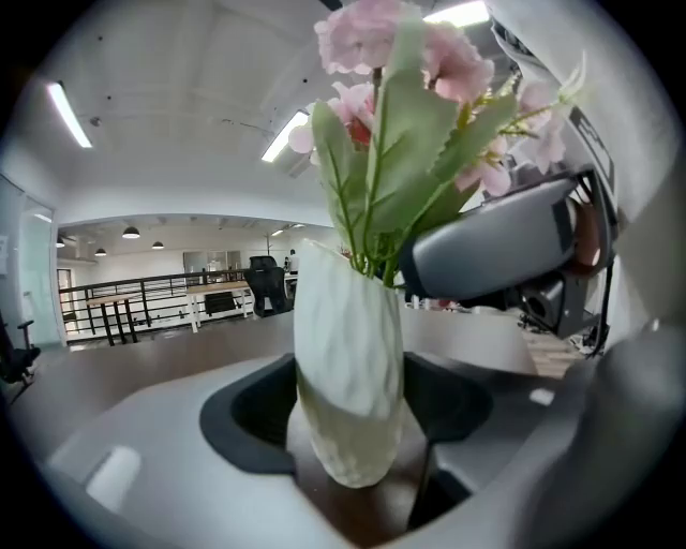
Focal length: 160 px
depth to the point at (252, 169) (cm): 297
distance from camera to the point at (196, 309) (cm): 226
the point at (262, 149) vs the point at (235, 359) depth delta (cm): 233
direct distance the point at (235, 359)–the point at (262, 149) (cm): 393
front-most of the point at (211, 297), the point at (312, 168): point at (211, 297)
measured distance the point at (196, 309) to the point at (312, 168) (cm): 397
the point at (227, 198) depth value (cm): 268
